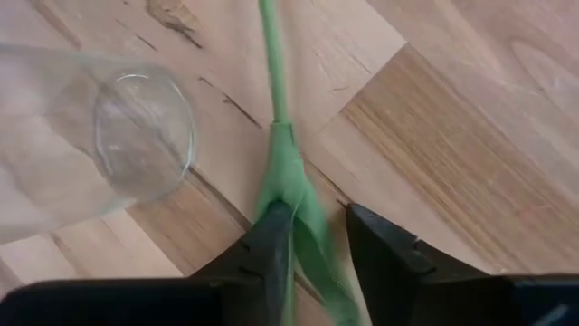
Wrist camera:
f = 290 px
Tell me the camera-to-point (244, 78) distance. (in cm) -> About 11.3 centimeters
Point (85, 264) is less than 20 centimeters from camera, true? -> Yes
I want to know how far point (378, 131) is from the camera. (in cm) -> About 10.3 centimeters
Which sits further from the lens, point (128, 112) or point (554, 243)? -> Point (128, 112)
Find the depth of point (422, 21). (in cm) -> About 9.4 centimeters
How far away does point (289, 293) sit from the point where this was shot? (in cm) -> About 11.9 centimeters
